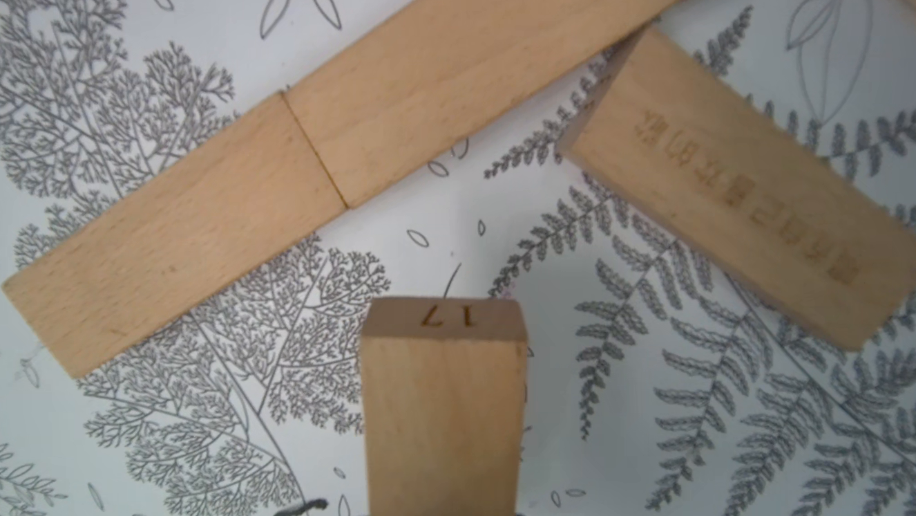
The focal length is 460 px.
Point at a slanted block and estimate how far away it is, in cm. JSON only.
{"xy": [747, 182], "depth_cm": 9.1}
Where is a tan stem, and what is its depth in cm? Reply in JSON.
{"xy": [412, 95], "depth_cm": 8.8}
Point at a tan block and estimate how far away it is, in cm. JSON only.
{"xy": [446, 420], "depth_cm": 7.3}
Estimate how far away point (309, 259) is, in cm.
11.1
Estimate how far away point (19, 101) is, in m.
0.104
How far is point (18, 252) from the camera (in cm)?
11.3
